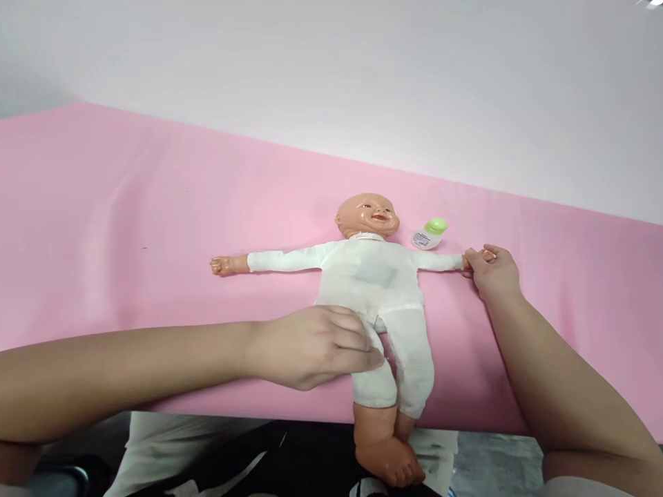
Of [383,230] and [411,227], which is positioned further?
[411,227]

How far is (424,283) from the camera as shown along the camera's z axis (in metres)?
0.395

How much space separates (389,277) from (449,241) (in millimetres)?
278

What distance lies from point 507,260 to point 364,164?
0.575 m

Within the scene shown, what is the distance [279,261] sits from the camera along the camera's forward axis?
1.225 ft

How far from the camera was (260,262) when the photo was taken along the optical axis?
369 mm

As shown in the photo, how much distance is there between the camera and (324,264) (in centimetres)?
37.1

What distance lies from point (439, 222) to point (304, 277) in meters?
0.287

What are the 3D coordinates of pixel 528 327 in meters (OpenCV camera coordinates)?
(0.293, 0.157, 0.277)

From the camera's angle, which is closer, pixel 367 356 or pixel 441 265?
pixel 367 356

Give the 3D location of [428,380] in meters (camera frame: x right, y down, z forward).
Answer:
(0.114, 0.206, 0.238)

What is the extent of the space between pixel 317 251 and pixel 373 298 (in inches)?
5.74

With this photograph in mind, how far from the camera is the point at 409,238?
0.471 meters

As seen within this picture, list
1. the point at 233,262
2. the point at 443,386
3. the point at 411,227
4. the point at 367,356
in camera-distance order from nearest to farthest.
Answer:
the point at 367,356 → the point at 443,386 → the point at 233,262 → the point at 411,227

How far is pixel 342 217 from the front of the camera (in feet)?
1.305

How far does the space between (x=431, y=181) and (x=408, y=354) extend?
2.272ft

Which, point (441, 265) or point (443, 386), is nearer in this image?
point (443, 386)

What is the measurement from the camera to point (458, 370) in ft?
0.948

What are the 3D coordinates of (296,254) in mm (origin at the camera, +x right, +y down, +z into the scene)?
(-58, 14, 379)

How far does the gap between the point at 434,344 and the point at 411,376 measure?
104 millimetres

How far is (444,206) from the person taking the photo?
592 millimetres

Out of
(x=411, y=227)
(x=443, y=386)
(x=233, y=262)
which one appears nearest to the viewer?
(x=443, y=386)

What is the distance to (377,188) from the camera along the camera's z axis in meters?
0.613
